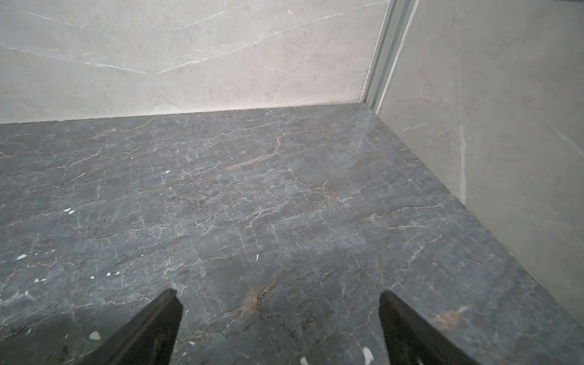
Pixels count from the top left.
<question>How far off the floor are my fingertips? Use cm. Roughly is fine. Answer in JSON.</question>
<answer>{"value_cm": 9}</answer>
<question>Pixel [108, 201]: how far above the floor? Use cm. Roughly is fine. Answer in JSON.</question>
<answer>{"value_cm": 0}</answer>
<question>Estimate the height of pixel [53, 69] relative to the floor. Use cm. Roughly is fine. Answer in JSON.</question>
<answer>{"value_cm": 7}</answer>
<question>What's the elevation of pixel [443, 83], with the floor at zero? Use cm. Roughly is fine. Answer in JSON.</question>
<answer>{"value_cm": 9}</answer>
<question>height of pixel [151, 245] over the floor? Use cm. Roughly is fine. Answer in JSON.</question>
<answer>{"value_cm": 0}</answer>
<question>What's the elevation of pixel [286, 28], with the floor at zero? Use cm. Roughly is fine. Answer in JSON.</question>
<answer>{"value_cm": 12}</answer>
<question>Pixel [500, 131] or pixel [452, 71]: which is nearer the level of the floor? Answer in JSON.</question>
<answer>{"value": "pixel [500, 131]"}</answer>
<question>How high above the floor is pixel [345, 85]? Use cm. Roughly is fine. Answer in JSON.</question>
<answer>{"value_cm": 4}</answer>
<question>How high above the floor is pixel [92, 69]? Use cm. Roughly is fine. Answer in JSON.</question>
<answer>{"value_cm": 7}</answer>
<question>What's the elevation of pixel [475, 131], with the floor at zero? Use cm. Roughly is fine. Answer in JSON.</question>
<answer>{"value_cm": 6}</answer>
